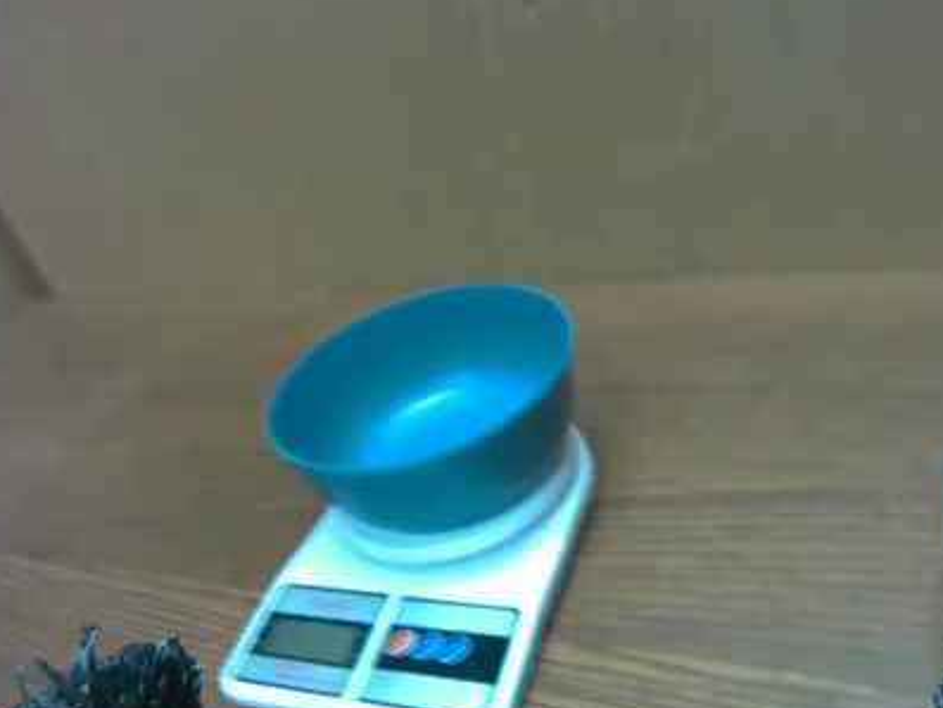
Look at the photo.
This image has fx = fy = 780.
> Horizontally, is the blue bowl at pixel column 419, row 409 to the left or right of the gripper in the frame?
left
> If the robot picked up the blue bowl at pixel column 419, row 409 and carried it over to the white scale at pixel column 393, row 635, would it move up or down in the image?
down
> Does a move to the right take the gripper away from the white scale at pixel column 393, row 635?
yep
